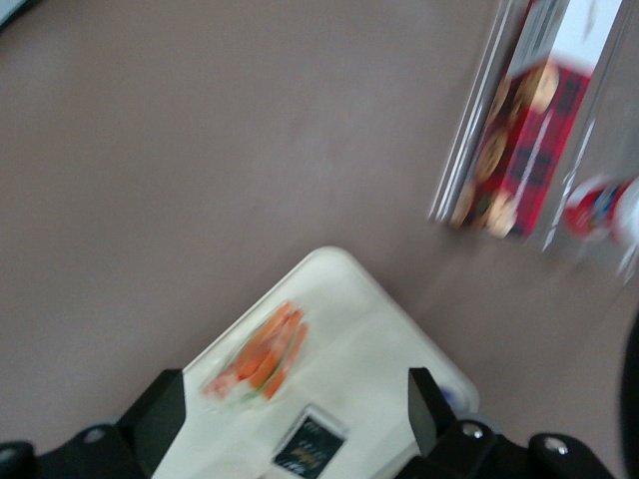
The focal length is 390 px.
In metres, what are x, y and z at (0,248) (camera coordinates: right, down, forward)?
(-0.372, 0.010, 0.439)

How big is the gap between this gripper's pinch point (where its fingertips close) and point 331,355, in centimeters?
29.6

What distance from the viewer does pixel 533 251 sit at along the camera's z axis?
0.43 m

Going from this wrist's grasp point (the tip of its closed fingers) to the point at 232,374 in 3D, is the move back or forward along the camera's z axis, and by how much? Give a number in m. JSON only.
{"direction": "forward", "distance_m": 0.198}

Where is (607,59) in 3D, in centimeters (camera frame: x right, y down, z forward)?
(30.3, -19.4, 40.8)

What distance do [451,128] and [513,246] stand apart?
0.15m

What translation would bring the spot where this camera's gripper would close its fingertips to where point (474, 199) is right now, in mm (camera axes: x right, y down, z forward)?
(153, -92, 210)

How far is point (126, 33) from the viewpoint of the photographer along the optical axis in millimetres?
416

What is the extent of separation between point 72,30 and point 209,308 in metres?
0.34

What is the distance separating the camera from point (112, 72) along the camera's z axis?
42.0cm

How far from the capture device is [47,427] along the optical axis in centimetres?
45.7

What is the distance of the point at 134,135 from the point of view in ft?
1.40

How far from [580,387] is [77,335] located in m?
0.59

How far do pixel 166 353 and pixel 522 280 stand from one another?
1.366ft

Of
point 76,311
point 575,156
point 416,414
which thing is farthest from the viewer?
point 76,311

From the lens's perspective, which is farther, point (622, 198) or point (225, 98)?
point (225, 98)

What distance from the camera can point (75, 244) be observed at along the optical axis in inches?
17.21

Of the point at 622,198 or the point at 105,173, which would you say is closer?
the point at 622,198

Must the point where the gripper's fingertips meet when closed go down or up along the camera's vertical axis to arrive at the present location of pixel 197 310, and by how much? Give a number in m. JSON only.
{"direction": "down", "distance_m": 0.028}

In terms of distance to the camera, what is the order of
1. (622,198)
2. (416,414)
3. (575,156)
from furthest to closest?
1. (575,156)
2. (622,198)
3. (416,414)

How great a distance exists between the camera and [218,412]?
0.45 meters

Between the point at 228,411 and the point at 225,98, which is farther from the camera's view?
the point at 228,411

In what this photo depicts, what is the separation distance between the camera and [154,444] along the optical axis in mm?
116

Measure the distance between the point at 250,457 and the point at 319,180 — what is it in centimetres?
33.5

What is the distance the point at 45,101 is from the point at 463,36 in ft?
1.52

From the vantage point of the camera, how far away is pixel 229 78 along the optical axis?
0.42 m

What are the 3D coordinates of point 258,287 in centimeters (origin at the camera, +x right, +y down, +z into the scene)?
(-7.5, 5.4, 43.7)
